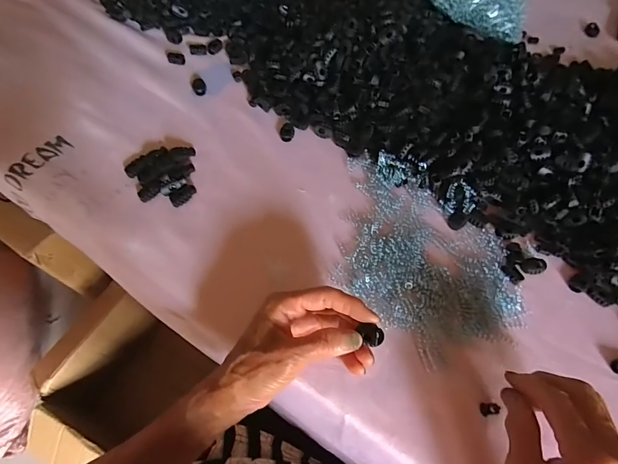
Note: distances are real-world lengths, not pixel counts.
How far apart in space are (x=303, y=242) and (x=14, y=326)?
24.64 inches

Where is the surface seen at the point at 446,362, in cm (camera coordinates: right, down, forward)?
(12.2, 11.6, 32.7)

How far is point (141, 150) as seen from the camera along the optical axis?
1.376ft

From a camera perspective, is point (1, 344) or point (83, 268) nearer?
point (1, 344)

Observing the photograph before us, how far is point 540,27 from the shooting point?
553 mm

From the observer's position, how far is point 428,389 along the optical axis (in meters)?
0.318

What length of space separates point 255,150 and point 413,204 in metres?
0.190

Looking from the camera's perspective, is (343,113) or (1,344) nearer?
(343,113)

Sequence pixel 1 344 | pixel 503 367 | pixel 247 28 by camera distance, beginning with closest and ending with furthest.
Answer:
1. pixel 503 367
2. pixel 247 28
3. pixel 1 344

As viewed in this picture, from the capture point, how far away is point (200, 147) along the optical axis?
42.7 cm

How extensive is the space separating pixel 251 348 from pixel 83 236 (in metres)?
0.237

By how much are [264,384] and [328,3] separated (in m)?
0.453

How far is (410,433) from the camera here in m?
0.302

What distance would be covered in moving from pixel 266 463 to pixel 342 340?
0.657 feet

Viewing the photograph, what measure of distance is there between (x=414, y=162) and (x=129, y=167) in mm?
314

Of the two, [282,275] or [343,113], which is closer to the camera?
[282,275]

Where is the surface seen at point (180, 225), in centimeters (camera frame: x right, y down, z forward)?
(-13.3, -0.6, 38.1)

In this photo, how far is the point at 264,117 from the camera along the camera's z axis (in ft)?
1.491

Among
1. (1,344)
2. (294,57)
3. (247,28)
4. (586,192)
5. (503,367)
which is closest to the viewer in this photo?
(503,367)

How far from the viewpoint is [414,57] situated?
1.511 ft

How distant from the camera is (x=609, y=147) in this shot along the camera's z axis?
401 millimetres

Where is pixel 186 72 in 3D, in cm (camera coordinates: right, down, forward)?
(-16.3, -21.2, 49.1)

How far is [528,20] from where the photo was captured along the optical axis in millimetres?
562
